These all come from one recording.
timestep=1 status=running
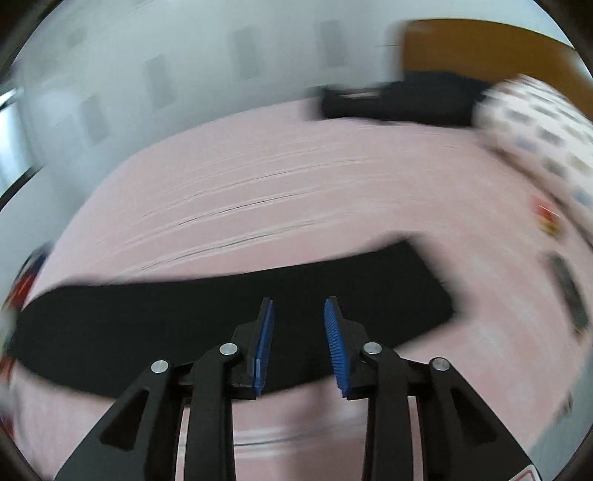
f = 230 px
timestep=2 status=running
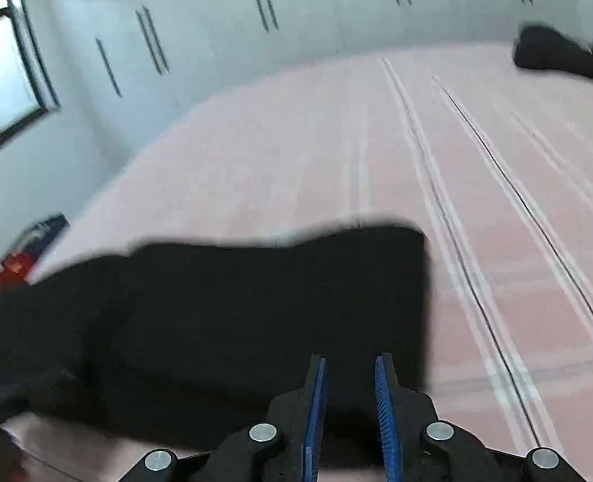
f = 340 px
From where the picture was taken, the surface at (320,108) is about 26.5 inches away.
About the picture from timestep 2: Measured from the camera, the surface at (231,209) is 16.6 inches away.
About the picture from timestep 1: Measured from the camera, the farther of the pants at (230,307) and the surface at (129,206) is the surface at (129,206).
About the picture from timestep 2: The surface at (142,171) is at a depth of 29.1 inches.
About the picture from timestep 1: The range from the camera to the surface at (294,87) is 65.3 inches.
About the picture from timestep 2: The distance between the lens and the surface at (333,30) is 68.9 inches.
